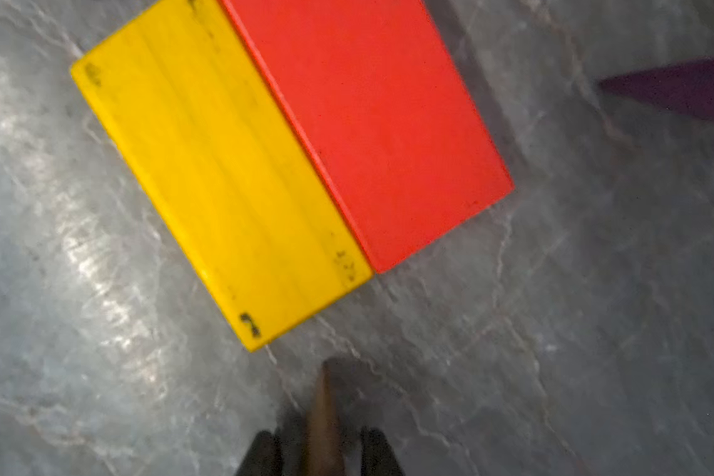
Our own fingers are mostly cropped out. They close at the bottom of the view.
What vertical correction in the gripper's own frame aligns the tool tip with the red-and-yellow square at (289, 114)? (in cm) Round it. up: 7 centimetres
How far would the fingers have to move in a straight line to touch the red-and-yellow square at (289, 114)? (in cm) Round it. about 7 centimetres
